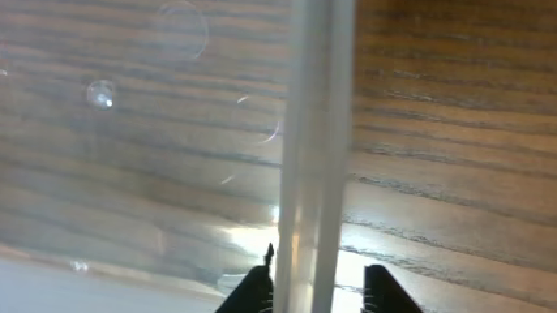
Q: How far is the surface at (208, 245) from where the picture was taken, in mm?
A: Maybe 180 millimeters.
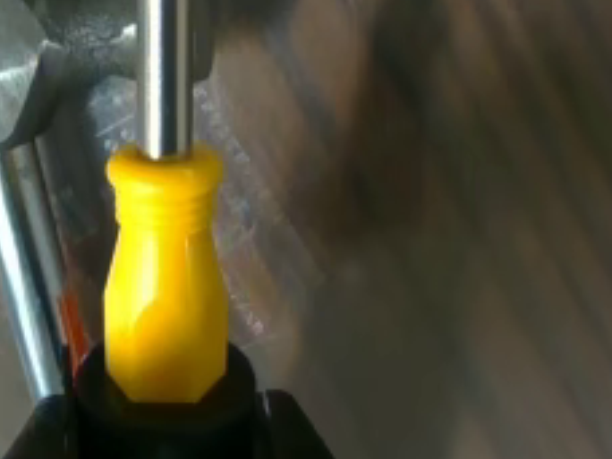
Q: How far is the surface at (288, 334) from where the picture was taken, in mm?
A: Maybe 137 millimeters.
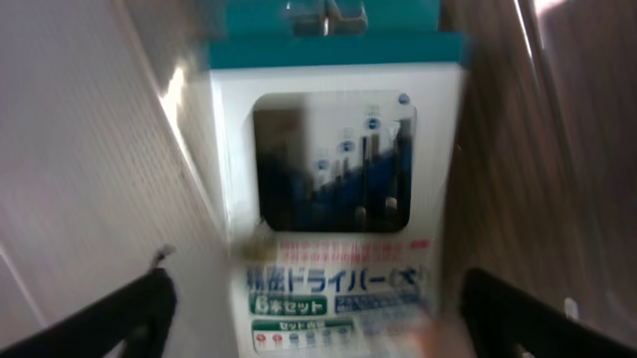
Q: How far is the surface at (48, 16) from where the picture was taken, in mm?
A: Maybe 159 millimeters.
